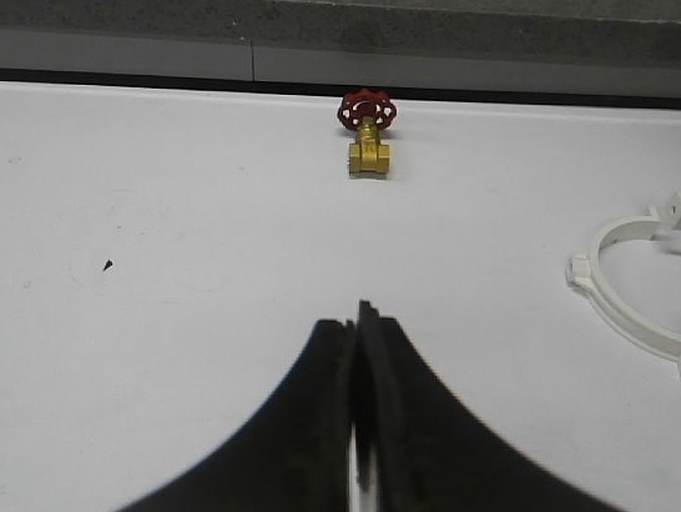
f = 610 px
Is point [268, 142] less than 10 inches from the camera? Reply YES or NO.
NO

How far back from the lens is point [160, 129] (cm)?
53.7 centimeters

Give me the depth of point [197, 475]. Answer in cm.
7.0 centimeters

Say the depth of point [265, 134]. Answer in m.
0.541 meters

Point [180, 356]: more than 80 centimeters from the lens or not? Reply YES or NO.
NO

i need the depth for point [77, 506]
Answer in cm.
32.2 centimeters

